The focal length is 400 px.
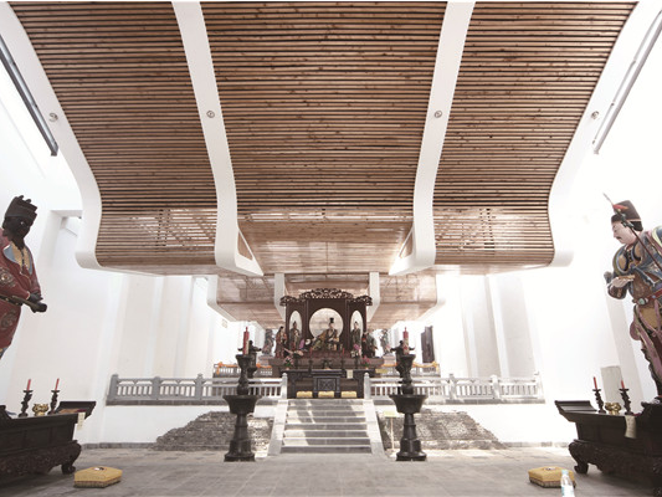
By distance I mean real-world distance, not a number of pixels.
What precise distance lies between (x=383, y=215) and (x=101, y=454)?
6.97 m

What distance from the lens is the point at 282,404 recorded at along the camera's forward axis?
904cm

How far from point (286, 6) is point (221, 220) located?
3158 mm

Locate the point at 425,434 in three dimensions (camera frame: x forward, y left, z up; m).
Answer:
(8.64, -2.01, -3.97)

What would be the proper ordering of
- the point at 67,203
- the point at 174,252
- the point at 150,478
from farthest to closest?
the point at 67,203, the point at 174,252, the point at 150,478

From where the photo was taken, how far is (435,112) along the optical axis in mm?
5442

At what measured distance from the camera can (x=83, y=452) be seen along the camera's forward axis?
7775mm

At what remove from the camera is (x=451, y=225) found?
6.50 metres

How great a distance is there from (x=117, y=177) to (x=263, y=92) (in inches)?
108

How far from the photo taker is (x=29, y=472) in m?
4.14

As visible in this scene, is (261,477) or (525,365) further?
(525,365)

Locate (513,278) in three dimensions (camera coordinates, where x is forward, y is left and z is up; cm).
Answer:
(1223, -549, -92)

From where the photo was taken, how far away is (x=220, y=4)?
460 centimetres

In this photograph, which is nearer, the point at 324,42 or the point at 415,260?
the point at 324,42

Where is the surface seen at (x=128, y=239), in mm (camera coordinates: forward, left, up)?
(6426, 3289, 152)

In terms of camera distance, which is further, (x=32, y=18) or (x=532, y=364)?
(x=532, y=364)

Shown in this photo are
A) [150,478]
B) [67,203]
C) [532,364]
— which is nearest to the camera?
[150,478]

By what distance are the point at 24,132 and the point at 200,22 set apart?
4270 mm

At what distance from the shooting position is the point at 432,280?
1546cm

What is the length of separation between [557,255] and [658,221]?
1354 millimetres

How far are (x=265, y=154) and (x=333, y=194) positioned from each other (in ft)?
4.20

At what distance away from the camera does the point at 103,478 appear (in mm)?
3879

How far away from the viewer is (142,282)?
11.0 metres
